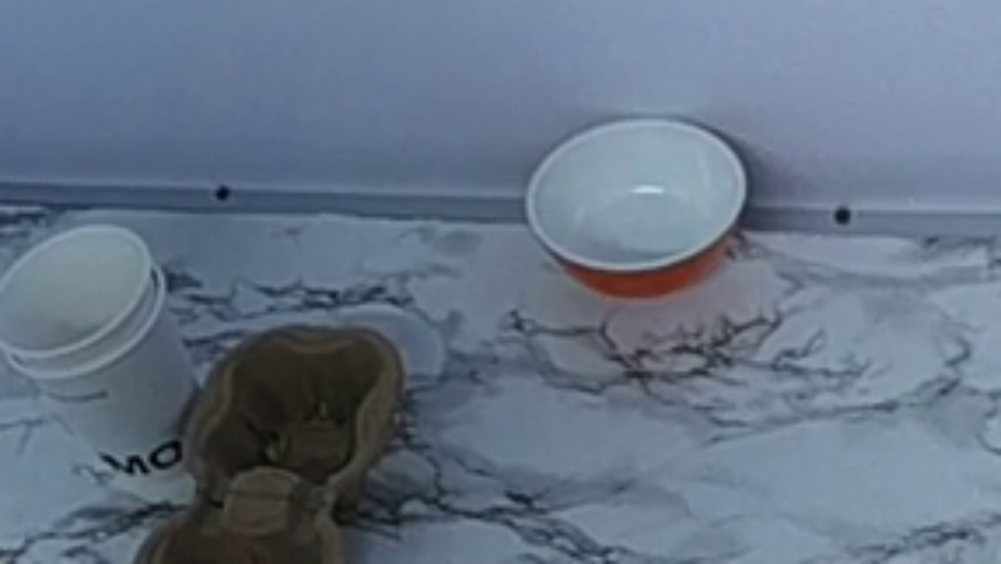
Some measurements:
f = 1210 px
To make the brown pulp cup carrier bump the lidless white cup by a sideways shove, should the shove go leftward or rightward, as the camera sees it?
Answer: Leftward.
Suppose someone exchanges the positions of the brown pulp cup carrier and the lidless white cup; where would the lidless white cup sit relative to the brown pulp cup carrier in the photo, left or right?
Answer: Right.
